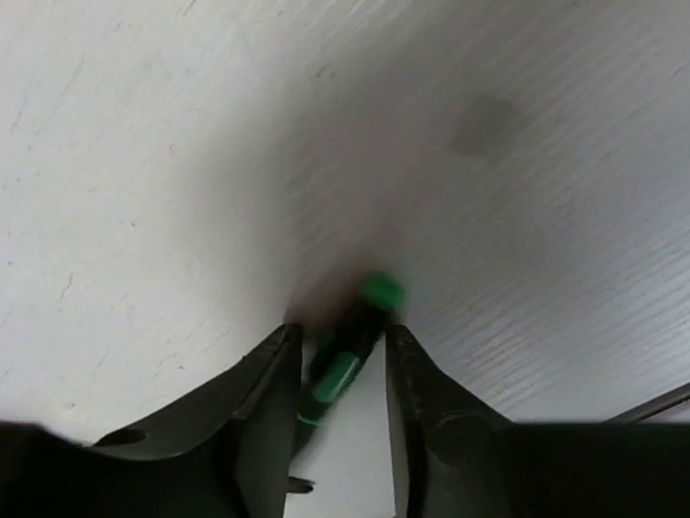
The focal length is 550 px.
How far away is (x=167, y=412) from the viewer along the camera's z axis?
8.7cm

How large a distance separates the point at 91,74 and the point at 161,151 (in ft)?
0.061

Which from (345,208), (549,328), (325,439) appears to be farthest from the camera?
(325,439)

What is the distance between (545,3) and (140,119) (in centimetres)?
7.8

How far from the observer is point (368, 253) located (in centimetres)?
13.0

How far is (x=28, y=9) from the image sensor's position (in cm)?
9.7

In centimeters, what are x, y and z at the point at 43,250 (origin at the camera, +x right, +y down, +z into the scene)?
(-7.2, -0.2, 13.3)

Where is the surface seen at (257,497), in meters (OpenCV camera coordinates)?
(-0.014, 0.039, 0.088)

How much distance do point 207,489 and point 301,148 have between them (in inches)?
2.76

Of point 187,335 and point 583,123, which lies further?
point 187,335

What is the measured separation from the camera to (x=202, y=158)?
0.115 metres

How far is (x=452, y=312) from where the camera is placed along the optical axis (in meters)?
0.141

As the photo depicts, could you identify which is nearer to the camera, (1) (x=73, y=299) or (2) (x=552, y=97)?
(2) (x=552, y=97)

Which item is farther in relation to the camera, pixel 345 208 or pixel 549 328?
pixel 549 328

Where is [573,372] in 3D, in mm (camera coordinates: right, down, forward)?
(67, 33, 156)

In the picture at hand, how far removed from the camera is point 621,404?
0.541ft

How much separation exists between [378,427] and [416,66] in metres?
0.120

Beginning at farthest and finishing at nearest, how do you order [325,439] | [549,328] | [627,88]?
[325,439] → [549,328] → [627,88]

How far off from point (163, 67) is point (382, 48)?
0.040 meters

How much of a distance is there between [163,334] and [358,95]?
8.8cm

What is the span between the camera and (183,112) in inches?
4.25

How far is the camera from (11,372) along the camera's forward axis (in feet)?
0.543

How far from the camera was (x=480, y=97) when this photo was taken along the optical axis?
10.3 centimetres
